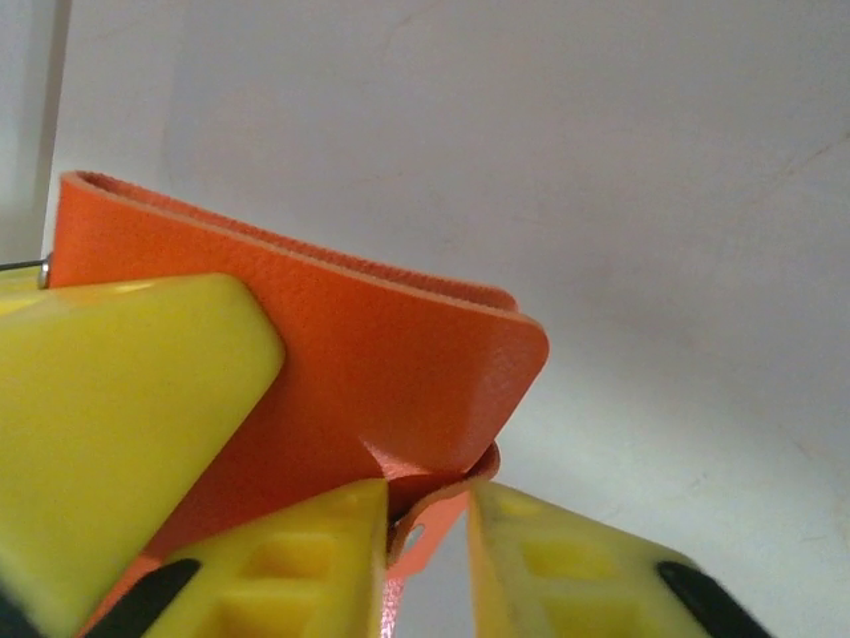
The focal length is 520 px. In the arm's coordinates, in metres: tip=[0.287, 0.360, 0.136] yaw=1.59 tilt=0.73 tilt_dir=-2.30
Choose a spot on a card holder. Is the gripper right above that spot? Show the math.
Card holder: at (357, 371)
Spot straight below the gripper: (429, 505)
Error right in the picture ≈ 0.001 m
Error up in the picture ≈ 0.026 m
Picture right, in the arm's axes = (cos(yaw), sin(yaw)) = (cos(1.59), sin(1.59)) = (-0.019, 1.000)
Picture up, in the arm's axes = (-sin(yaw), cos(yaw)) = (-1.000, -0.019)
Move = error right × picture right + error up × picture up = 0.001 × (-0.019, 1.000) + 0.026 × (-1.000, -0.019) = (-0.026, 0.001) m
Goal = tip + move = (0.287, 0.360) + (-0.026, 0.001) = (0.261, 0.361) m
Length of the move = √((-0.026)² + 0.001²) = 0.026 m
Lined up (within 0.02 m)? 0.026 ≥ 0.02, so no
